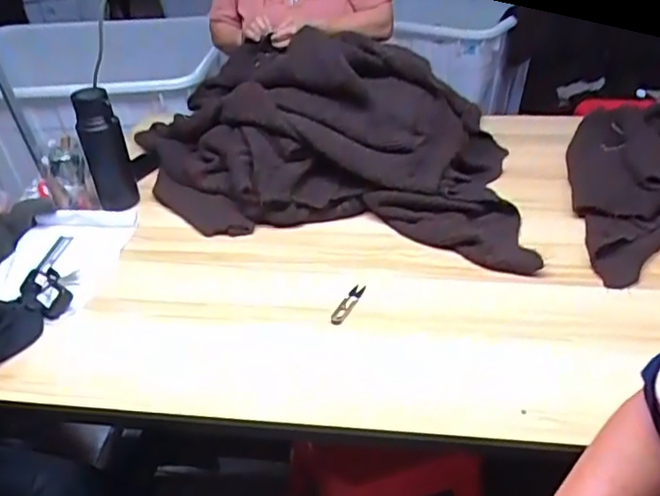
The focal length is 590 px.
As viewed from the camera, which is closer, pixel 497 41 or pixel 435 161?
pixel 435 161

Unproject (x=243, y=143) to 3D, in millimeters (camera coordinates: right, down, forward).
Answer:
(-166, -200, 1139)

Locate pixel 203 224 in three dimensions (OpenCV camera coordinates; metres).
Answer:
(-0.237, -0.044, 1.110)

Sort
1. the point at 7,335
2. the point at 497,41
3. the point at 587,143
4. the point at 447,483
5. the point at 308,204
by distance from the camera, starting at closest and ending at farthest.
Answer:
the point at 7,335
the point at 447,483
the point at 308,204
the point at 587,143
the point at 497,41

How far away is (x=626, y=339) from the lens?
0.864m

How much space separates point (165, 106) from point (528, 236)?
1.020 meters

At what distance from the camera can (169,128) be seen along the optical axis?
138.2 centimetres

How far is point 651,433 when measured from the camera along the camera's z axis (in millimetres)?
400

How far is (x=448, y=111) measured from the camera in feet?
4.140

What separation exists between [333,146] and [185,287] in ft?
1.282

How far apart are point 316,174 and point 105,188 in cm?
42.0

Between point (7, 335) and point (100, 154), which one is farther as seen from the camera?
point (100, 154)

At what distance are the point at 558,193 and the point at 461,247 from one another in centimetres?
29.6

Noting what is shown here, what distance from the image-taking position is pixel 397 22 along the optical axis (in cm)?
199.9

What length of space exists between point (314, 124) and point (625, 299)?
24.23 inches

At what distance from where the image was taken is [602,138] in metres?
1.318

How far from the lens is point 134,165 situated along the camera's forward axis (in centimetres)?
125.0

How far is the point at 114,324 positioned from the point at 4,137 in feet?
3.092

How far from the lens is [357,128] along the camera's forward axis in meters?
1.151

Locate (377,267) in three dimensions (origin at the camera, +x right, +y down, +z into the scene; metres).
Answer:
(0.081, 0.034, 1.010)

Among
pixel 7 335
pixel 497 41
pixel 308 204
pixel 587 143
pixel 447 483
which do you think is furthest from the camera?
pixel 497 41

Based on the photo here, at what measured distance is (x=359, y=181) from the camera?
44.81 inches

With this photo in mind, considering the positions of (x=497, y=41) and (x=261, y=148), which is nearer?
(x=261, y=148)
